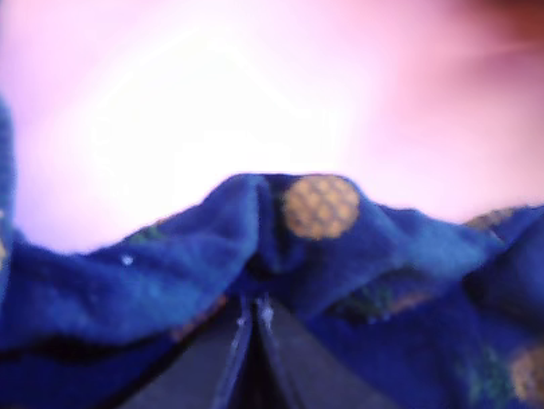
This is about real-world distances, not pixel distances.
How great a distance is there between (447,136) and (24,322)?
0.376 feet

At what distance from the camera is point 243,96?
14.8 cm

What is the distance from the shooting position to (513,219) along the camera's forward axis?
0.136m

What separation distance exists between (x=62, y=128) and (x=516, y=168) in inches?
4.63

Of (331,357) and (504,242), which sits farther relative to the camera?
(504,242)

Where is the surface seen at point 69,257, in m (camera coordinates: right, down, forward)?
(-0.035, 0.009, 0.103)

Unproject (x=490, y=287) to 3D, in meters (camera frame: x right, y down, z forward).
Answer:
(0.045, 0.017, 0.129)

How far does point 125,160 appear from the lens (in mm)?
135

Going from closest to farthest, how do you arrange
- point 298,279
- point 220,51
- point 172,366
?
point 172,366, point 298,279, point 220,51

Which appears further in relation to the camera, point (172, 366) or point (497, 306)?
point (497, 306)

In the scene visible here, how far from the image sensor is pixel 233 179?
12.3cm

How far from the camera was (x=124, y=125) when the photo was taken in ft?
0.449

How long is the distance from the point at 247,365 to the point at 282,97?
68 millimetres

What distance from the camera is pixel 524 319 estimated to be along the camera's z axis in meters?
0.128

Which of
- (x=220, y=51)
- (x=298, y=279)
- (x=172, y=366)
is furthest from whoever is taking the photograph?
(x=220, y=51)

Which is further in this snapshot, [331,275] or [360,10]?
[360,10]

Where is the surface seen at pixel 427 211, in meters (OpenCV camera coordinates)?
(0.039, 0.002, 0.157)

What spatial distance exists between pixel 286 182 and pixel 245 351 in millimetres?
36

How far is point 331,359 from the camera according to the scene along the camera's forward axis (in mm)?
101

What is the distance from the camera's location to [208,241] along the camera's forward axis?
0.361 ft

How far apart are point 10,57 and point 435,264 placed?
0.333 feet

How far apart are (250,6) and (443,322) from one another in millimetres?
88

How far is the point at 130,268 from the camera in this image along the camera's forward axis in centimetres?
10.6
